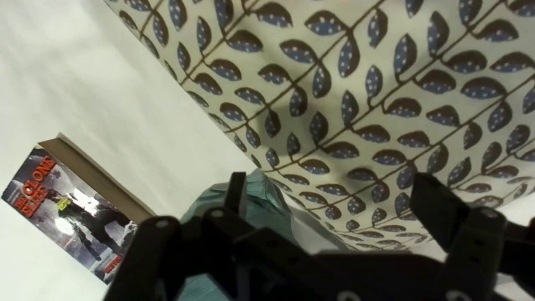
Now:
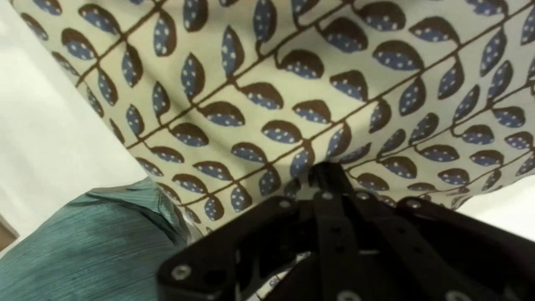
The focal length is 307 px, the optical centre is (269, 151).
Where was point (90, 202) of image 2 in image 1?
[214, 195]
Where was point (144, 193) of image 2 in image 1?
[254, 185]
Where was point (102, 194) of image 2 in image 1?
[221, 188]
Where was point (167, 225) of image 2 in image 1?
[274, 209]
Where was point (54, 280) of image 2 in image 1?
hidden
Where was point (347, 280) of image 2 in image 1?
on the gripper
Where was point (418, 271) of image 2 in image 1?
on the gripper
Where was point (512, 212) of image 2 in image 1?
out of view
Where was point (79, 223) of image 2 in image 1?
hidden
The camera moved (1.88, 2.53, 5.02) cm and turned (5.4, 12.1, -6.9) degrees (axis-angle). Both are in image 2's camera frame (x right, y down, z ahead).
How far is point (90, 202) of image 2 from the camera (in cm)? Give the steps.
In image 1: (214, 195)
Lens distortion: small
With the camera's turn undone = (214, 195) rotated by (-5.4, -12.1, 6.9) degrees = (134, 217)
Shift in x = 134 - 90 = 44 px
Pixels from centre = 134 - 269 = -135 px
Depth = (focal length * move right - pixels from centre * move ahead) / shift = (307 * 1.88 - (-135) * 5.02) / 44 = (577.16 - (-677.7)) / 44 = 1254.86 / 44 = 28.5 cm
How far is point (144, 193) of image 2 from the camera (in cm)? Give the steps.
In image 1: (254, 185)
Lens distortion: small
With the camera's turn undone = (254, 185) rotated by (-5.4, -12.1, 6.9) degrees = (181, 210)
Shift in x = 181 - 144 = 37 px
Pixels from centre = 181 - 269 = -88 px
Depth = (focal length * move right - pixels from centre * move ahead) / shift = (307 * 1.88 - (-88) * 5.02) / 37 = (577.16 - (-441.76)) / 37 = 1018.92 / 37 = 27.5 cm
